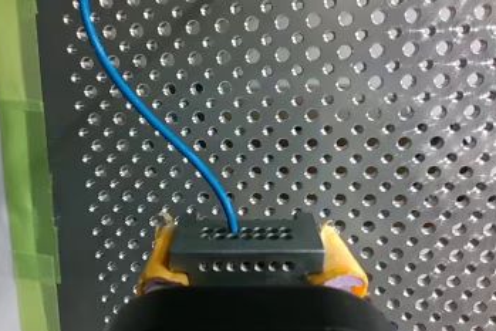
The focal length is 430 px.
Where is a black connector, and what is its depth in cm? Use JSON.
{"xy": [246, 246], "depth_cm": 11.3}
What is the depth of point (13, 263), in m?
0.370
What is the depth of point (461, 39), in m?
0.265
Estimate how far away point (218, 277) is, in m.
0.113
